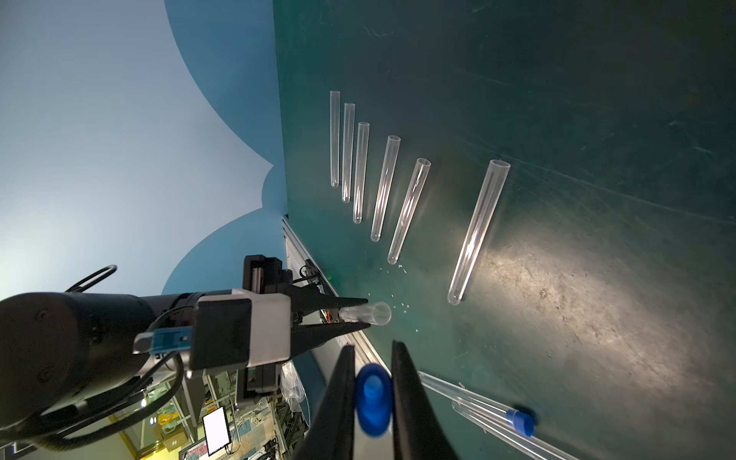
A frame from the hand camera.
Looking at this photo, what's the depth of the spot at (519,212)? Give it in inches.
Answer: ~8.2 inches
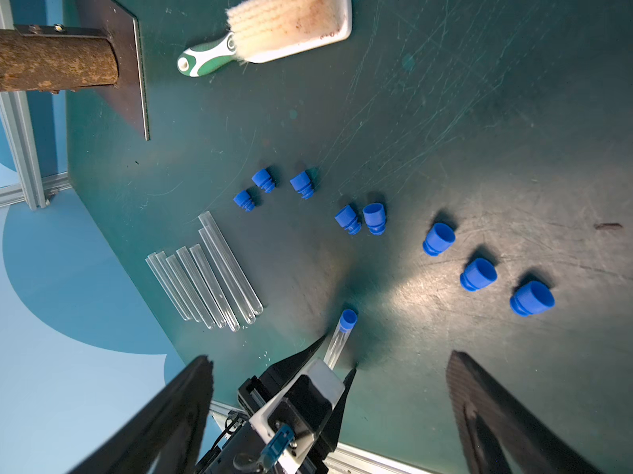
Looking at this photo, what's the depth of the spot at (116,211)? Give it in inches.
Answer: ~23.9 inches
